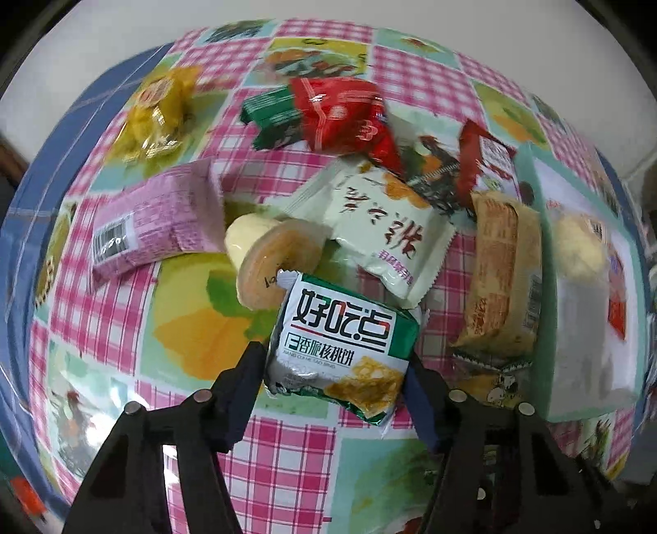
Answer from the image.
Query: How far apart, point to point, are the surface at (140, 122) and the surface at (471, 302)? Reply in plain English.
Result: In the real scene, the surface at (140, 122) and the surface at (471, 302) are separated by 25.9 cm, point to point.
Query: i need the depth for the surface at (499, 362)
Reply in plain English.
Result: In camera coordinates, the surface at (499, 362) has a depth of 12.8 cm.
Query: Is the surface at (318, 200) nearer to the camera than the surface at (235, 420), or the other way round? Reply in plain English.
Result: In the depth comparison of the surface at (235, 420) and the surface at (318, 200), the closer one is the surface at (235, 420).
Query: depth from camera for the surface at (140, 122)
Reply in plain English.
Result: The z-distance from the camera to the surface at (140, 122) is 12.2 cm.
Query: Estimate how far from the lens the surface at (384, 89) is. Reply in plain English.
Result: In this image, the depth of the surface at (384, 89) is roughly 17.9 cm.
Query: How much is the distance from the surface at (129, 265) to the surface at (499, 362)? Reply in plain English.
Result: The straight-line distance between the surface at (129, 265) and the surface at (499, 362) is 23.2 cm.
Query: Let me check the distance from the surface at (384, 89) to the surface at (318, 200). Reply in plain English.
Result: A string stretched from the surface at (384, 89) to the surface at (318, 200) would measure 15.5 cm.
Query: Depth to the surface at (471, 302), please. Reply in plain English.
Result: Seen from the camera, the surface at (471, 302) lies at a depth of 12.4 cm.
